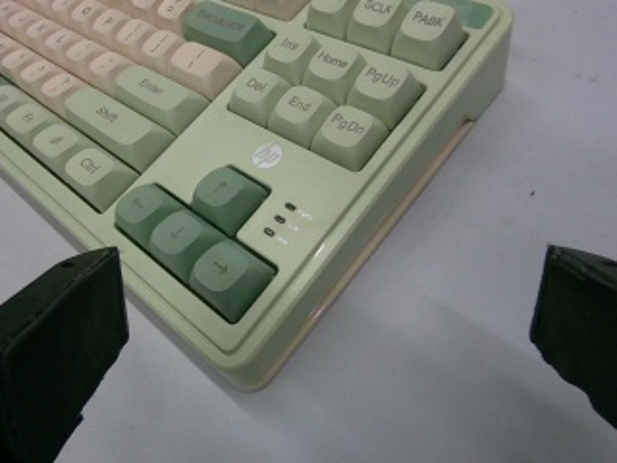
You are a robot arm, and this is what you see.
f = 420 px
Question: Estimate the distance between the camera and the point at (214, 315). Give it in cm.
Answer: 11 centimetres

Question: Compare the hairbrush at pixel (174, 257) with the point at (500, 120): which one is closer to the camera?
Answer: hairbrush not found

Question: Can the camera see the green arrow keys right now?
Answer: yes

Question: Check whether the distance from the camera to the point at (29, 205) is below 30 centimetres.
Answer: yes

